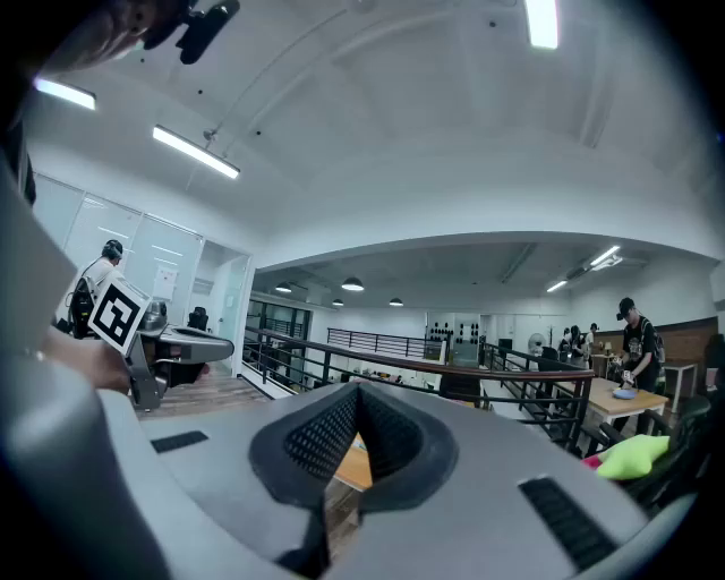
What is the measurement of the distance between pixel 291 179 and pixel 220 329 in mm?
3330

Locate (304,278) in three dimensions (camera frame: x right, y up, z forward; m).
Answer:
(-2.132, 0.688, 6.154)

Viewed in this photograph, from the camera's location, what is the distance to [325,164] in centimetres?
232.5

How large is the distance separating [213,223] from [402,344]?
6.978 m

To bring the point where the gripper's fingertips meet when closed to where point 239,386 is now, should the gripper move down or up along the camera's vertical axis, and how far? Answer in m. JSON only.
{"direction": "down", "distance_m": 1.423}

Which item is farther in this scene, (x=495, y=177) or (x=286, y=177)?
(x=286, y=177)

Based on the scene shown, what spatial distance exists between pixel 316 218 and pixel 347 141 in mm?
1212

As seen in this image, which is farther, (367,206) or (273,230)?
(273,230)

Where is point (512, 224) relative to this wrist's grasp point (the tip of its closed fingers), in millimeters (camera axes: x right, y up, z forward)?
(1308, 673, 1026)

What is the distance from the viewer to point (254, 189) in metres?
2.509

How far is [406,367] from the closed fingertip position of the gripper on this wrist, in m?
1.494

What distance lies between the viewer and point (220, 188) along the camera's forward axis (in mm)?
2142

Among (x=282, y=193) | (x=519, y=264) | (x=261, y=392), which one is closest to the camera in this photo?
(x=261, y=392)

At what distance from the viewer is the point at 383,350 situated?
23.305 ft

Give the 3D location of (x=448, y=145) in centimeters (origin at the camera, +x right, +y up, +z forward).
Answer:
(105.2, 184.4, 155.6)

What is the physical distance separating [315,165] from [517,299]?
666.4 centimetres

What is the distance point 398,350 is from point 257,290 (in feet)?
18.844

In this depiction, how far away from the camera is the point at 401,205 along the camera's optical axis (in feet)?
5.675

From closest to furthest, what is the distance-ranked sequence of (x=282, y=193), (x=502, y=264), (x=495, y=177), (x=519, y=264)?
(x=495, y=177)
(x=282, y=193)
(x=519, y=264)
(x=502, y=264)

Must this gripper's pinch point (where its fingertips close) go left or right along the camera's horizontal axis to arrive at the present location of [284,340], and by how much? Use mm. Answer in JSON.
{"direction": "left", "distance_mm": 1088}

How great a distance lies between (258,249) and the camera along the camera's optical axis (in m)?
2.992

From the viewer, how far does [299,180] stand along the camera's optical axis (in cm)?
257.1

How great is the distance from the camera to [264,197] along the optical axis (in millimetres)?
2755

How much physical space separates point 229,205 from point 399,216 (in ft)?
9.695

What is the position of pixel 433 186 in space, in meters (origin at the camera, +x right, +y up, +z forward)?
(0.773, 1.192, 1.585)

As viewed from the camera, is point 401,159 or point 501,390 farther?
point 501,390

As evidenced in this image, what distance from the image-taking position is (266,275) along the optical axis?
205.46 inches
